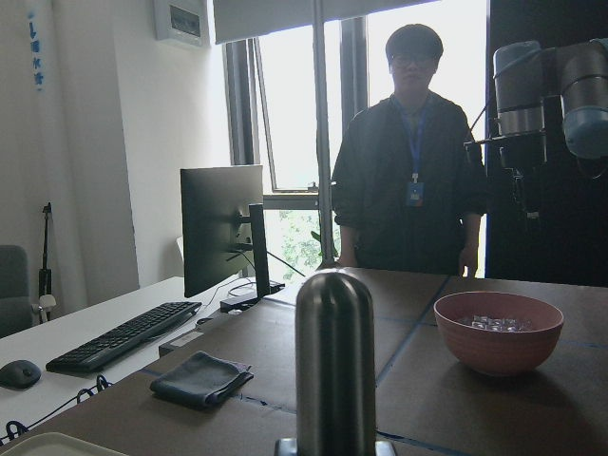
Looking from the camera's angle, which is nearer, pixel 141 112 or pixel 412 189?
pixel 412 189

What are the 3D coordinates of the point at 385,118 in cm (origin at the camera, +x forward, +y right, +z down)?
(150.2, 27.5, -38.2)

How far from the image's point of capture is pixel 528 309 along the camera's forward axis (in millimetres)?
786

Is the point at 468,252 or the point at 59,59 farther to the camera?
the point at 59,59

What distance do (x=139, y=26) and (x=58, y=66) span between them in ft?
1.563

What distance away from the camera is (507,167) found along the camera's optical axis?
77.8cm

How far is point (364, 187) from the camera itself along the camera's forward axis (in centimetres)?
153.5

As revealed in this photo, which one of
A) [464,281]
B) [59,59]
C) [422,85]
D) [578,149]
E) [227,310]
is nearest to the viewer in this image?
[578,149]

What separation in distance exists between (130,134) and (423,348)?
2014mm

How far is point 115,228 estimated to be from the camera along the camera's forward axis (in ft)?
7.908

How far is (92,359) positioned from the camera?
3.322 feet

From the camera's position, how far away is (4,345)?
1.193 m

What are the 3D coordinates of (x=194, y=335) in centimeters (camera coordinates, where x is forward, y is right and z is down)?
(102.6, -25.6, 24.4)

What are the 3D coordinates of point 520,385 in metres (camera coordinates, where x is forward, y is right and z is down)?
(0.675, 0.330, 0.237)

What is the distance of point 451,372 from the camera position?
0.726 meters

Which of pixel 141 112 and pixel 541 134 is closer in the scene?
pixel 541 134

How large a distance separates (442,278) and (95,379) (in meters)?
0.926

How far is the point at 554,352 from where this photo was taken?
0.777m

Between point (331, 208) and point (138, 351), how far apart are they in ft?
2.366

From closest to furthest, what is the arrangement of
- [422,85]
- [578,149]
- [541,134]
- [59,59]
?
[578,149], [541,134], [422,85], [59,59]

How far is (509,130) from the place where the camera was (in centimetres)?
76.3

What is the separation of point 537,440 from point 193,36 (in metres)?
2.732

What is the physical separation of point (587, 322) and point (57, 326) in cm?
138.1
